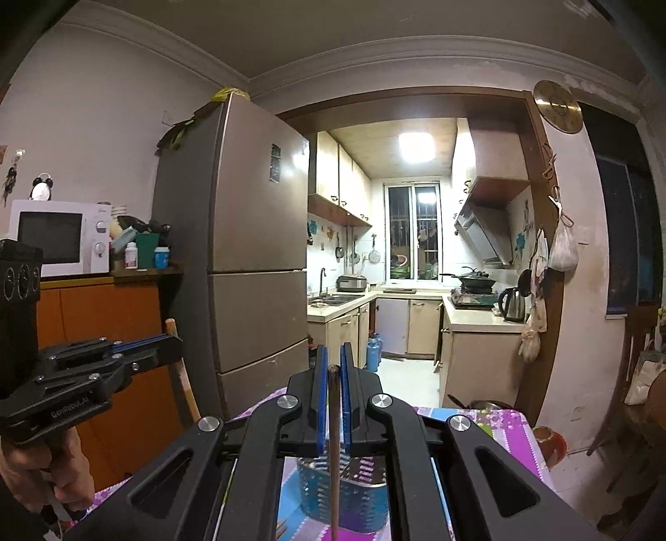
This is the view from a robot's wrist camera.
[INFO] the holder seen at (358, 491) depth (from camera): 9.6 inches
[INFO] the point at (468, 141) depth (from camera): 52.5 inches
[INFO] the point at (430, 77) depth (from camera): 40.4 inches
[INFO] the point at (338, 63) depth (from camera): 46.5 inches
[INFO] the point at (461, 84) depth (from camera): 38.0 inches
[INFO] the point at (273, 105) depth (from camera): 56.0 inches
